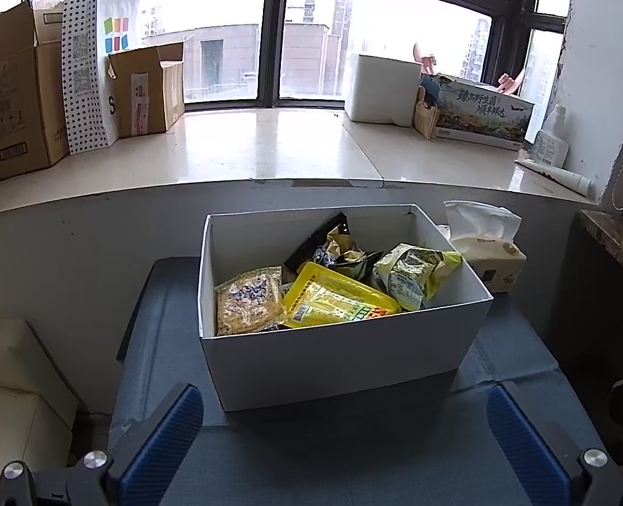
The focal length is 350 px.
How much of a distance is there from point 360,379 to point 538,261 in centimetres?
57.4

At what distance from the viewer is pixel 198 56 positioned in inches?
33.53

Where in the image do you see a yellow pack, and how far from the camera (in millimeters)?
(337, 302), 376 millimeters

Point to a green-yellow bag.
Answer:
[413, 271]

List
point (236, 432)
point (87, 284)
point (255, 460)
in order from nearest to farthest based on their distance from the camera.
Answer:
point (255, 460)
point (236, 432)
point (87, 284)

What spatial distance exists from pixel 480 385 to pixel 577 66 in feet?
2.701

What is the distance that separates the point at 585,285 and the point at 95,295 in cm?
119.6

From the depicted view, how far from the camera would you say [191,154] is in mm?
590

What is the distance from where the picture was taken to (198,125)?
0.770 metres

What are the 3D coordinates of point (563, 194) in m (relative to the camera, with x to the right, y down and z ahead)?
(0.540, -0.142, 0.595)

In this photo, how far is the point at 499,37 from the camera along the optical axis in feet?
2.733

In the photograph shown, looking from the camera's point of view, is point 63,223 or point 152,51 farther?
point 152,51

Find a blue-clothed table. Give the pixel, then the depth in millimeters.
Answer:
(343,502), 253 millimeters

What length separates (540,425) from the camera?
68 millimetres

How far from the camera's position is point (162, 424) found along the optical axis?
8.3cm

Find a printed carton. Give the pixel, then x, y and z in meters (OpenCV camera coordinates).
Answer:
[483, 113], at (0.430, -0.372, 0.756)

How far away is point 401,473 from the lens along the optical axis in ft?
0.905

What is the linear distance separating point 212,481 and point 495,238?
501 millimetres

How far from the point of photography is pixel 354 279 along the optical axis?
16.38 inches

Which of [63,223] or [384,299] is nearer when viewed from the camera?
[384,299]

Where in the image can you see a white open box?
(337, 362)

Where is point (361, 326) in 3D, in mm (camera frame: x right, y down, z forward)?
(43, 63, 289)

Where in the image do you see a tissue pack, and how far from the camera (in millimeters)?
(489, 245), 475 millimeters
